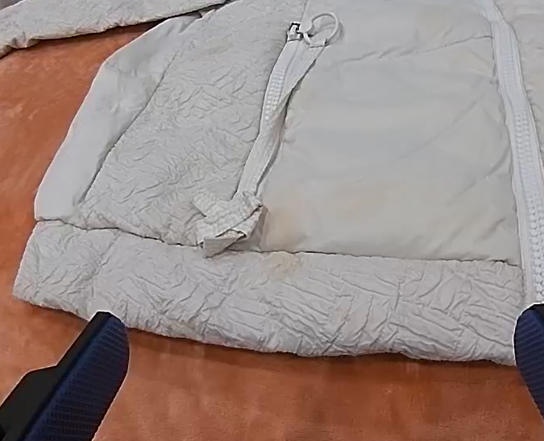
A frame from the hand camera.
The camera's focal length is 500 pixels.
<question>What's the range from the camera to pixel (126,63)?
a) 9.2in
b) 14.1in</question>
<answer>b</answer>
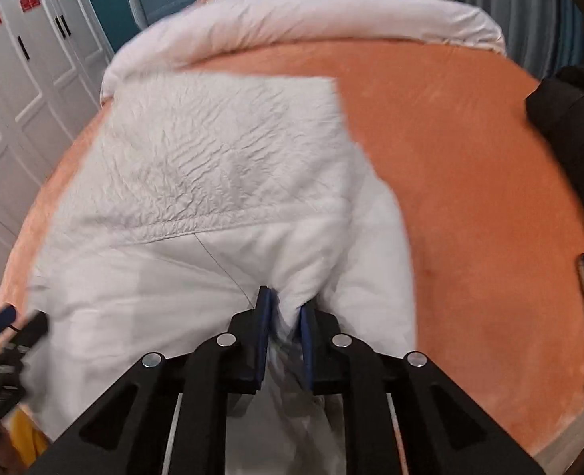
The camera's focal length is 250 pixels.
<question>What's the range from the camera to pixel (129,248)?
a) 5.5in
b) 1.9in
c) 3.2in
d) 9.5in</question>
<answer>a</answer>
